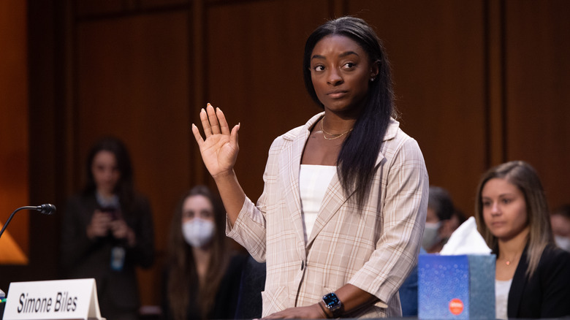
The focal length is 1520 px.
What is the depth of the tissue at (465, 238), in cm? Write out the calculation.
Opposite edges: (439, 252), (491, 251)
Physical span ≈ 14.3 cm
Span in the image = √((491 - 439)² + (252 - 251)²) = 52 px
Depth = focal length · physical span / span in the image = 1520 · 14.3 / 52 = 418.0 cm
